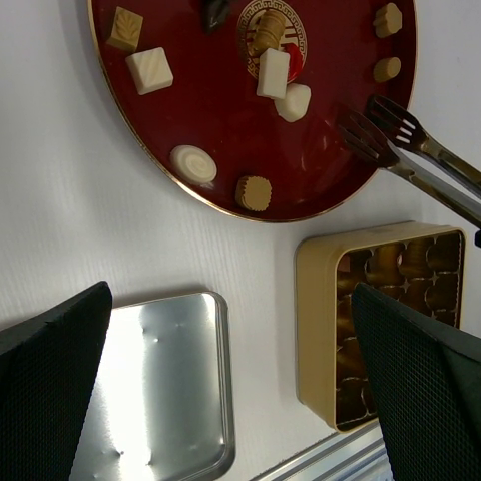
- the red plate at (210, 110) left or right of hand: Left
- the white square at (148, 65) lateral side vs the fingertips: Left
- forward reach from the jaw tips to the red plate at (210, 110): 20.0 centimeters
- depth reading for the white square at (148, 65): 27.3 centimeters
